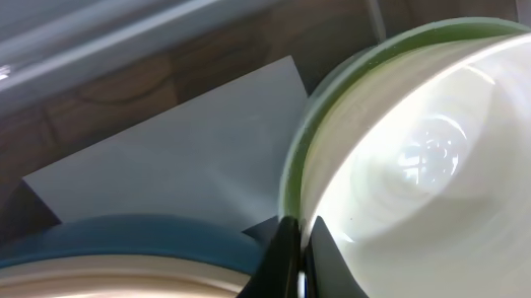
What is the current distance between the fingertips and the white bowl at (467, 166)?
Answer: 0.085 metres
